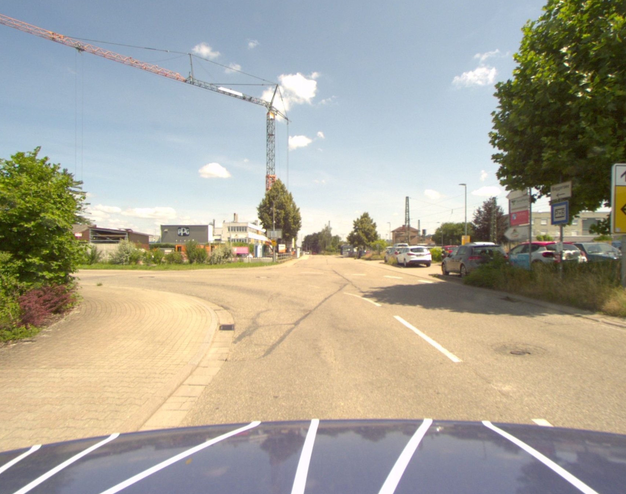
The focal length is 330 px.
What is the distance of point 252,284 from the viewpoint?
14971 mm

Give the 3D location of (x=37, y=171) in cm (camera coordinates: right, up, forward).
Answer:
(-602, 165, 739)

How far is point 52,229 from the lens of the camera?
22.4 ft

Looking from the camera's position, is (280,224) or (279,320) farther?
(280,224)

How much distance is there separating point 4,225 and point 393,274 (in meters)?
16.4

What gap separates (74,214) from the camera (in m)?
7.98

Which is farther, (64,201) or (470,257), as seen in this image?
(470,257)

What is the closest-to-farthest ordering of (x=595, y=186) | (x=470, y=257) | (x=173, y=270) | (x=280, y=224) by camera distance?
1. (x=595, y=186)
2. (x=470, y=257)
3. (x=173, y=270)
4. (x=280, y=224)

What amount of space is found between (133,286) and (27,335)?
29.6ft

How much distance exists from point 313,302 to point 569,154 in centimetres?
750

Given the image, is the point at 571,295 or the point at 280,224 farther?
the point at 280,224

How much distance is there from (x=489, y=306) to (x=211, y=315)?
7.19 metres

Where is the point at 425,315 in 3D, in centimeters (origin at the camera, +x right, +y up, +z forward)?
(267, -163, 781)

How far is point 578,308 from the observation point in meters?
7.42

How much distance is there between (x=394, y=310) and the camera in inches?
337

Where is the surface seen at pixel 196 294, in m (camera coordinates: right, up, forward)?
(-4.17, -1.73, 11.98)

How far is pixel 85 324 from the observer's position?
7032 mm

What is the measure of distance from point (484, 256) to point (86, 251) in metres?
12.8

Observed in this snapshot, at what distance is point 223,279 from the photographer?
17.6m

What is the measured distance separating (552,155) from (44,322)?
11.5 m

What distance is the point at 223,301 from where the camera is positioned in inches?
418

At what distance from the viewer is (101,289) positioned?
1297 cm

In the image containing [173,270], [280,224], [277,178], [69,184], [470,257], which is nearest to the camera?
[69,184]
